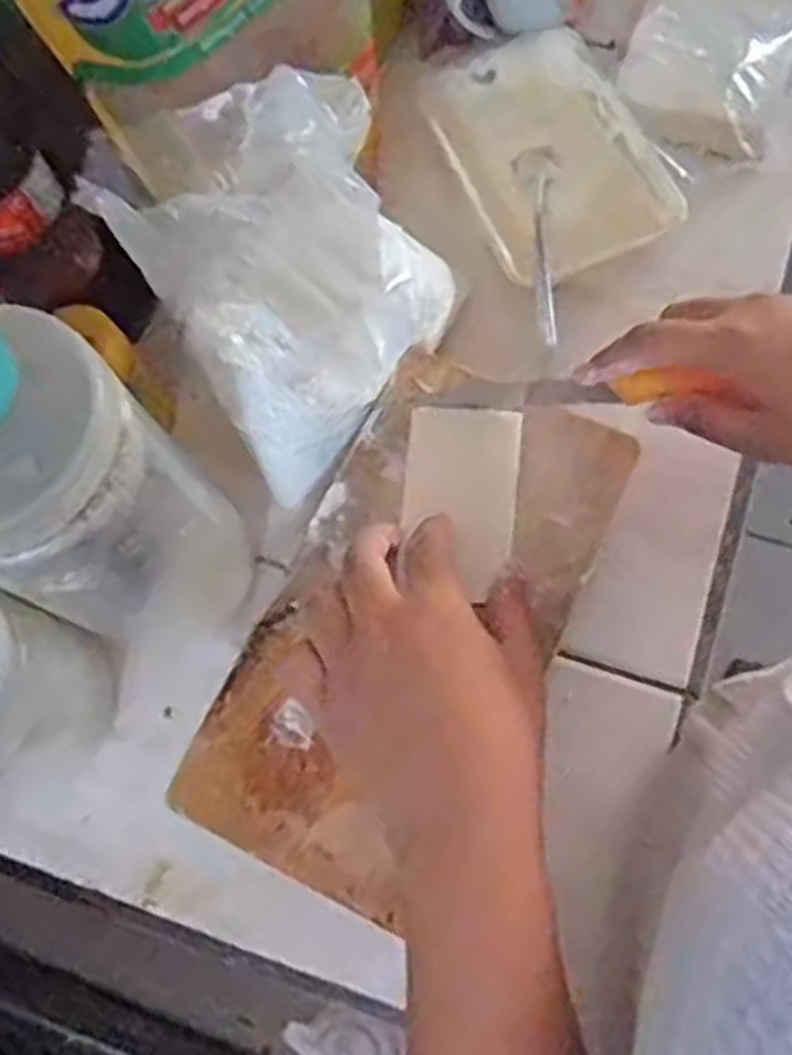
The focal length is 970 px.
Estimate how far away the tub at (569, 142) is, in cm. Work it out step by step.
Edge pixels: (497, 45), (607, 260)
True size ≈ 15.0 cm
Size in the image = √((607 - 497)² + (260 - 45)²) = 242 px
Depth = focal length · true size / size in the image = 970 · 15.0 / 242 = 60.1 cm
